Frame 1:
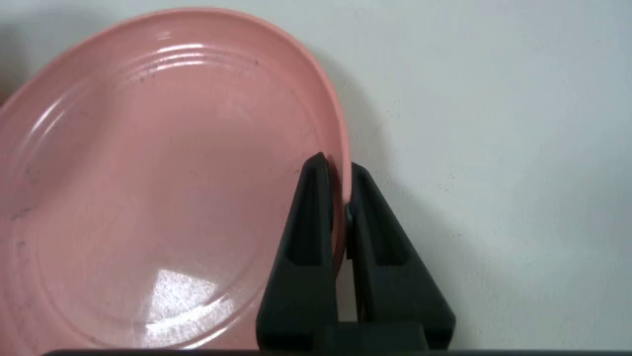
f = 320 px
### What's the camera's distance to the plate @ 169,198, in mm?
Around 151 millimeters

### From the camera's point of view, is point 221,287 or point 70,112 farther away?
Point 70,112

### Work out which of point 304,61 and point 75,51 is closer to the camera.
Point 304,61

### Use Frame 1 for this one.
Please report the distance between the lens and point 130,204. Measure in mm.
Around 155 millimeters

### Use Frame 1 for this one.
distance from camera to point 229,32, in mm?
Around 156 millimeters

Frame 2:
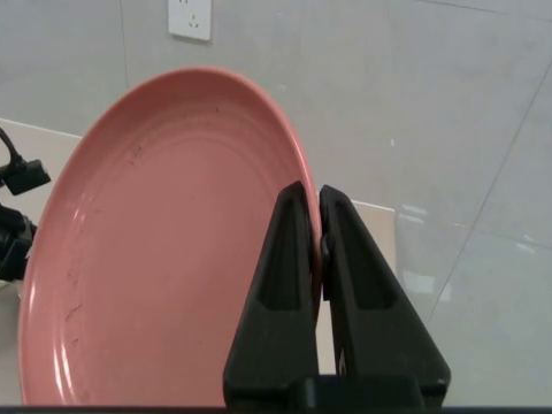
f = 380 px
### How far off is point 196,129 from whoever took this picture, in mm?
Around 174 millimeters

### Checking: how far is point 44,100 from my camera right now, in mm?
Around 935 millimeters

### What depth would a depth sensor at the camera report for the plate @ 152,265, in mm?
Around 180 millimeters

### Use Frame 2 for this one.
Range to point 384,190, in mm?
Around 790 millimeters

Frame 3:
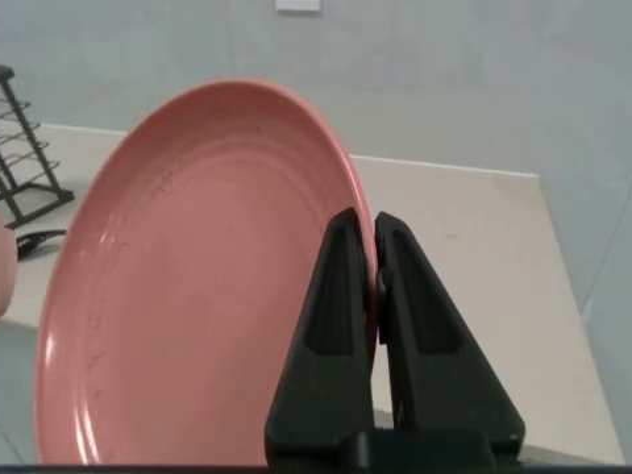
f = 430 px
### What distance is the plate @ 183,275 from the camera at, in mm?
Around 174 millimeters

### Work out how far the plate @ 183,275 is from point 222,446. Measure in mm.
Around 67 millimeters

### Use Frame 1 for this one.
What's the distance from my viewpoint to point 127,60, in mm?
Around 172 millimeters

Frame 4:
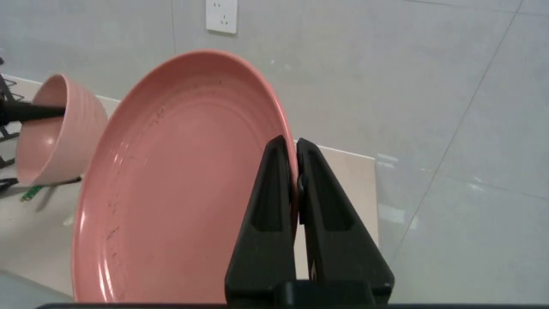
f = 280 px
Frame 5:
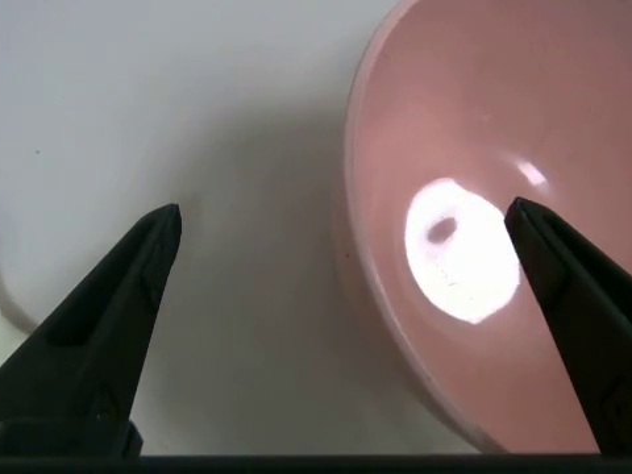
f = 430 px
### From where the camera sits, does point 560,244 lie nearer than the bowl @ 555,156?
Yes

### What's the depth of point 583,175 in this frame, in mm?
Around 169 millimeters

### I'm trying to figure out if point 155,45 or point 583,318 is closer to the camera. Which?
Point 583,318

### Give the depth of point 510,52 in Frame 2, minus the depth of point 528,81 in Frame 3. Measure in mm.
-134 millimeters

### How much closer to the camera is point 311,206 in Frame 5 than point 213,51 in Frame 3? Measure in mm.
730 millimeters

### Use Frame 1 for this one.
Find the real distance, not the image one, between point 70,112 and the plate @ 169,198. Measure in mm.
Around 81 millimeters

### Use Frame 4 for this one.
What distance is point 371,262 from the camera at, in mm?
Around 67 millimeters

